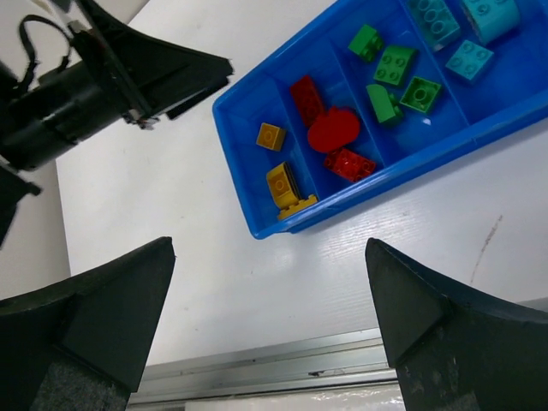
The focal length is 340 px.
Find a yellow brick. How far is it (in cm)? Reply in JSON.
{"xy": [271, 137], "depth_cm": 46.6}
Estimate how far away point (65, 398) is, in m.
0.079
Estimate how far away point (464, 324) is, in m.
0.069
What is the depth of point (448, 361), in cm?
7.5
